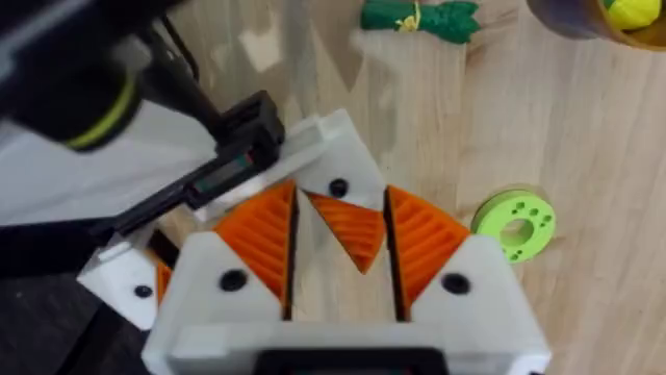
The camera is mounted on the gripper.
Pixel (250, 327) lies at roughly 0.113 metres from the camera.
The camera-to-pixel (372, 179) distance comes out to 0.195 metres.
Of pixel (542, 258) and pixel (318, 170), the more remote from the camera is pixel (542, 258).
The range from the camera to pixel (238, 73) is 0.341 metres.
